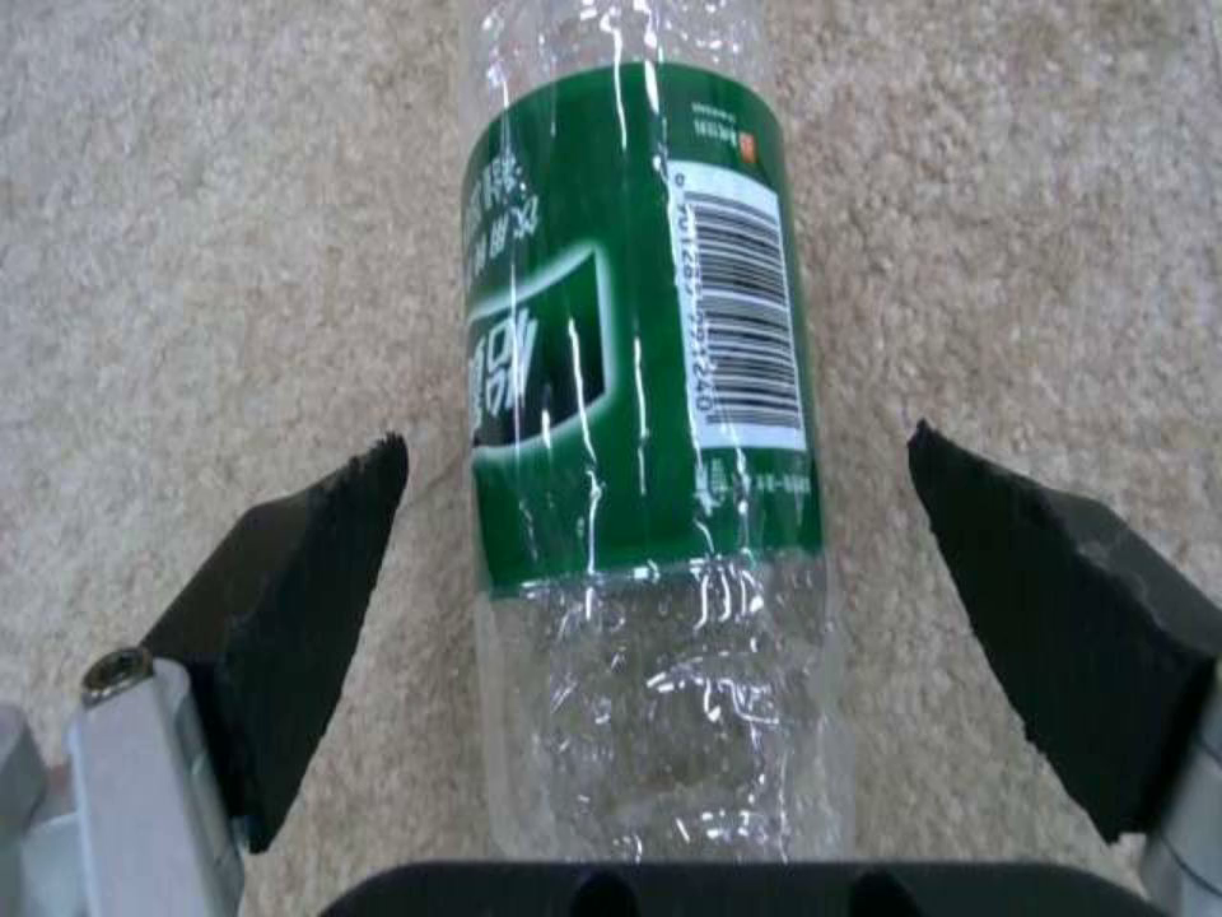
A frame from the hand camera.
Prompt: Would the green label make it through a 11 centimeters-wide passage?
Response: Yes

